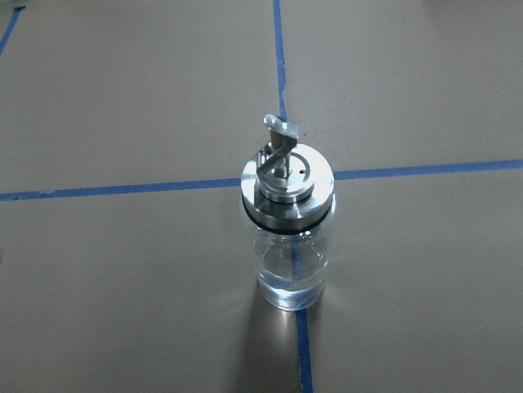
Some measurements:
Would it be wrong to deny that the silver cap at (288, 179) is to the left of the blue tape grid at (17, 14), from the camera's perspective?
no

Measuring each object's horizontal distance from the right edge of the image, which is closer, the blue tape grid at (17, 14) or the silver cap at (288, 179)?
the silver cap

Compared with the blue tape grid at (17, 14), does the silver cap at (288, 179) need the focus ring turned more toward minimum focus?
yes

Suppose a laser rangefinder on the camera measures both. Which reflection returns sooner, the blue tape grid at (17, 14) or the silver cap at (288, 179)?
the silver cap

